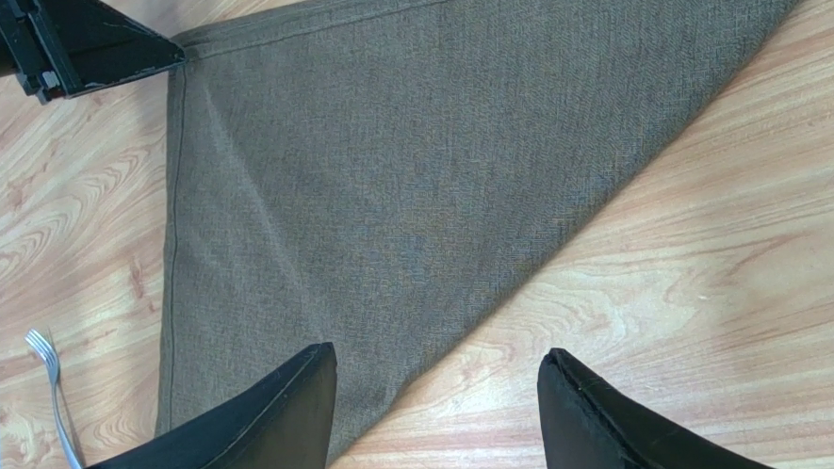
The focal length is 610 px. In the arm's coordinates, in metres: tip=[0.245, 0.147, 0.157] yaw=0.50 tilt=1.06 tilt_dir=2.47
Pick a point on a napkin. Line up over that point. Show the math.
Napkin: pixel (407, 127)
Going straight down, the gripper lands at: (630, 345)
Offset right in the picture ≈ -0.121 m
Offset up in the picture ≈ 0.119 m
Picture right, in the arm's axes = (cos(yaw), sin(yaw)) = (cos(0.50), sin(0.50)) = (0.878, 0.479)
Picture up, in the arm's axes = (-sin(yaw), cos(yaw)) = (-0.479, 0.878)
Move = offset right · picture right + offset up · picture up = -0.121 · (0.878, 0.479) + 0.119 · (-0.479, 0.878) = (-0.163, 0.047) m
New position = tip + move = (0.245, 0.147) + (-0.163, 0.047) = (0.082, 0.194) m
Length of the move = √((-0.163)² + 0.047²) = 0.170 m
Lined up before moving (within 0.02 m)? 0.170 ≥ 0.02, so no
